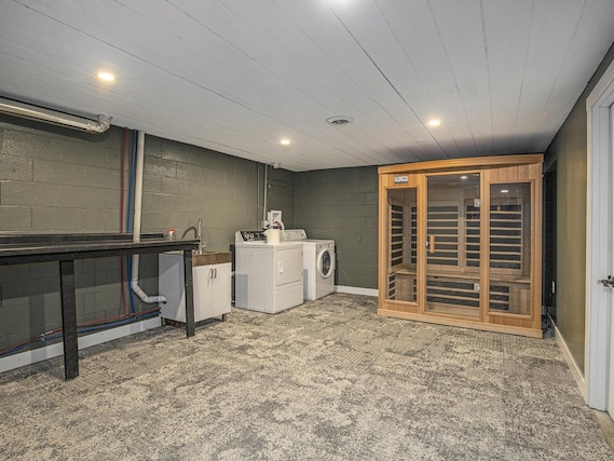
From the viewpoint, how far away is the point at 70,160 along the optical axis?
335 centimetres

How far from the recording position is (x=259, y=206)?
5.63 metres

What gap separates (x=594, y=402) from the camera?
221 cm

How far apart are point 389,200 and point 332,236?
1773 millimetres

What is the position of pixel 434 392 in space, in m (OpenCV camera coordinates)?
(0.91, 1.15, 2.46)

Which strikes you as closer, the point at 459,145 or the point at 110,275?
the point at 110,275

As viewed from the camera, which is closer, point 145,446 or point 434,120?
point 145,446

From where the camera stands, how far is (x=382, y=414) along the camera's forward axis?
7.21ft

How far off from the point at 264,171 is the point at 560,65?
422cm

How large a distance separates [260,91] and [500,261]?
10.4 feet

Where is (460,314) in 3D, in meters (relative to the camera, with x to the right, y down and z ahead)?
(1.82, 1.00, 4.10)

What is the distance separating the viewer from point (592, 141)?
2.20 m

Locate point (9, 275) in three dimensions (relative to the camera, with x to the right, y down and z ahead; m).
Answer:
(-2.42, 0.37, 2.95)

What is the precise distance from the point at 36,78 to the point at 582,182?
393 cm

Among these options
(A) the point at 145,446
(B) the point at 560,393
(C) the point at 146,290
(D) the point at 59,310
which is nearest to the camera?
(A) the point at 145,446

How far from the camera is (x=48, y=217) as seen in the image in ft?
10.5

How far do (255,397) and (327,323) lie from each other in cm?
187

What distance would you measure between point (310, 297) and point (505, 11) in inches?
173

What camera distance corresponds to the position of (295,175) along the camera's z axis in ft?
21.2

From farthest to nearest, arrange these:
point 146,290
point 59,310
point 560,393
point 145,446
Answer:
1. point 146,290
2. point 59,310
3. point 560,393
4. point 145,446

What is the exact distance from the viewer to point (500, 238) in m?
3.93

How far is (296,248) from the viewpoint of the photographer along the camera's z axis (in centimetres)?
498

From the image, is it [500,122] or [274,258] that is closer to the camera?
[500,122]
